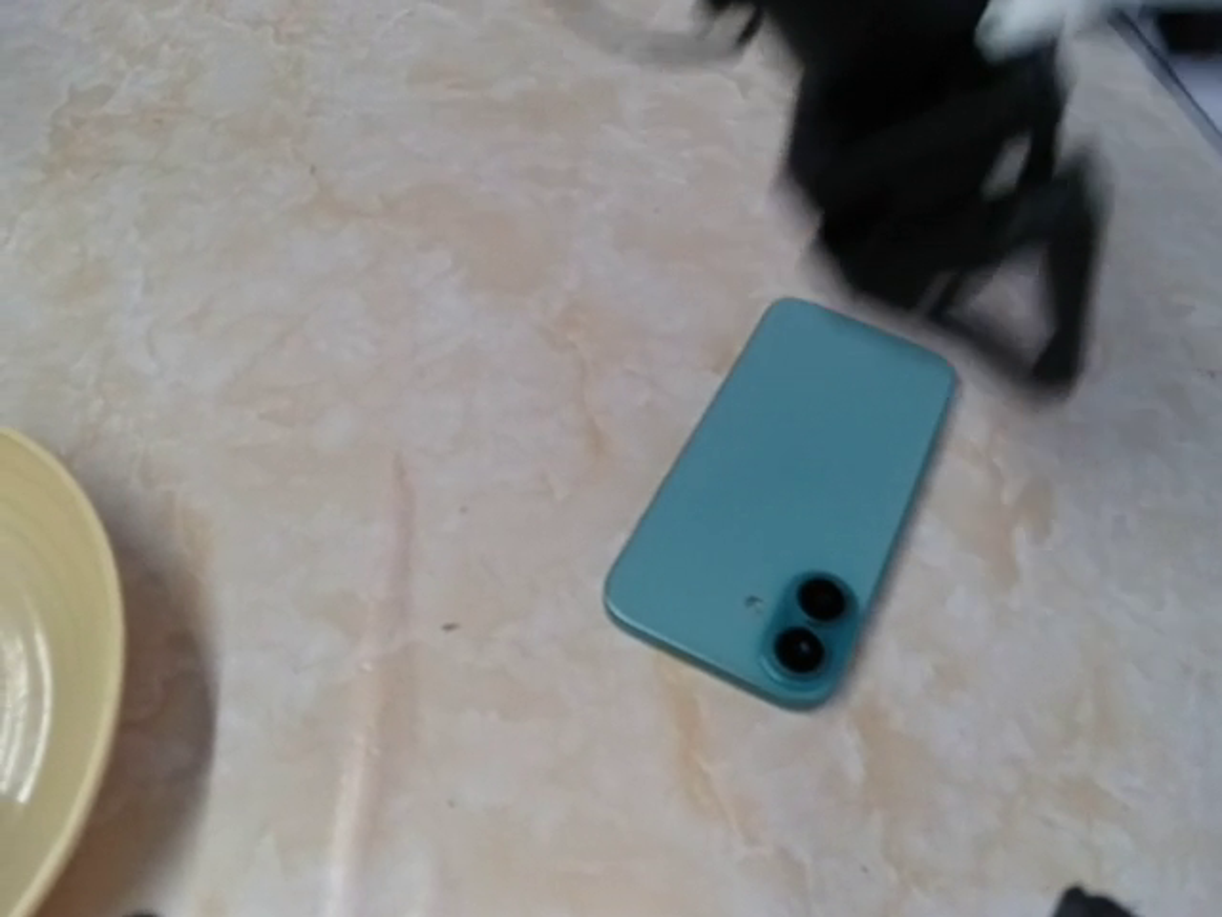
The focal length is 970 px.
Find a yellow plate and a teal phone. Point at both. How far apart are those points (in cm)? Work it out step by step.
Yellow plate: at (62, 606), depth ≈ 25.2 cm
Teal phone: at (749, 572), depth ≈ 28.4 cm
Difference across the image ≈ 19.5 cm
Depth difference = 28.4 - 25.2 = 3.2 cm
Straight-line distance = √(difference across the image² + depth difference²) = √(19.5² + 3.2²) = 19.8 cm
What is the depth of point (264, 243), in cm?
36.3
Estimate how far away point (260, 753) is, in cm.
24.4
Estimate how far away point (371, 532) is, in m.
0.287
